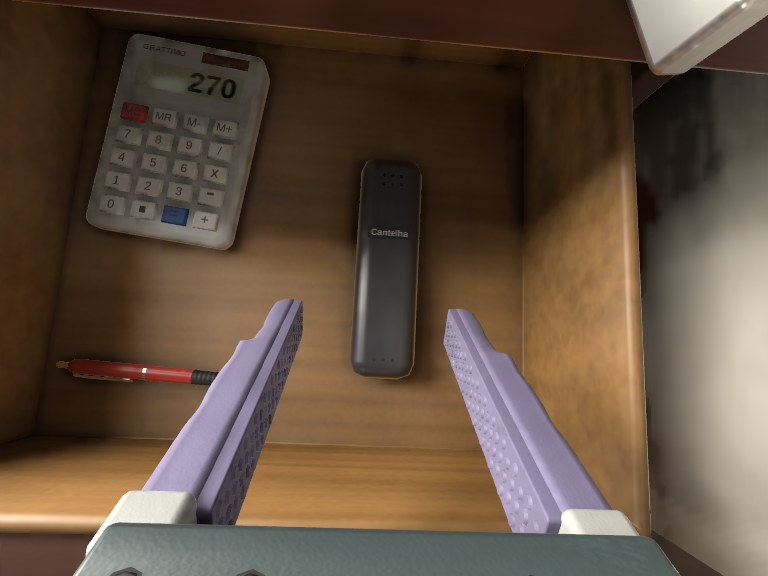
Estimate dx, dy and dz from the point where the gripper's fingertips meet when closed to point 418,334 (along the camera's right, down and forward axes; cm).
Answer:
(2.9, 2.0, 11.9)

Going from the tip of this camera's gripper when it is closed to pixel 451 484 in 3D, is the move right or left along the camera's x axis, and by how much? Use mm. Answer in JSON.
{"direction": "right", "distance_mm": 40}

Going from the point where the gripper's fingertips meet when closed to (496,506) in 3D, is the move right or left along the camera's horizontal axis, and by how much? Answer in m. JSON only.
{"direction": "right", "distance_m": 0.056}

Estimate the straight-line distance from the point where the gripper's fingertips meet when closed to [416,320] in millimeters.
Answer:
124

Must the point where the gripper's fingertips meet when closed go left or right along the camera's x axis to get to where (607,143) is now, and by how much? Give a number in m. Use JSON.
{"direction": "right", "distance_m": 0.120}

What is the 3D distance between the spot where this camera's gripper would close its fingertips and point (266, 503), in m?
0.094

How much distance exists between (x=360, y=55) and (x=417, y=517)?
323 mm

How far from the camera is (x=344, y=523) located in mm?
160

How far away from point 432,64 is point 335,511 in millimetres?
322

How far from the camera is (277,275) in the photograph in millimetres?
285

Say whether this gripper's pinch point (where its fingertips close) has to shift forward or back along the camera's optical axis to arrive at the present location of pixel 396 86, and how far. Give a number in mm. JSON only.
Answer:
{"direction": "forward", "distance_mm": 145}

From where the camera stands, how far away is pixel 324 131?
303 millimetres

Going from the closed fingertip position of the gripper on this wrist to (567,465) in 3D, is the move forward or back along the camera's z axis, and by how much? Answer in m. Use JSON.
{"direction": "back", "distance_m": 0.082}

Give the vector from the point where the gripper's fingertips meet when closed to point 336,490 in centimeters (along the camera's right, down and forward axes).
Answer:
(-1.9, 8.5, 2.3)

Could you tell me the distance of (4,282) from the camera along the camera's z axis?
0.232 metres

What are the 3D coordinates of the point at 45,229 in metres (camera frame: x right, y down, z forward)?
(-0.226, -0.039, 0.260)

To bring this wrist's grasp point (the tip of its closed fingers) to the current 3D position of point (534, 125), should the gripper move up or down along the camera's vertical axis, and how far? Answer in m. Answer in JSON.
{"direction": "up", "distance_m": 0.137}

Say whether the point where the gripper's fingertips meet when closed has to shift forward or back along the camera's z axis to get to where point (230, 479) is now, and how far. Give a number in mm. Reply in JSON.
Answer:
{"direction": "back", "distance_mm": 88}

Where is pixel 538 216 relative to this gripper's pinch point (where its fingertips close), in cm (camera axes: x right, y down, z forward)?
(11.4, -6.6, 11.1)

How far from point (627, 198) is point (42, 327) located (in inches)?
14.27
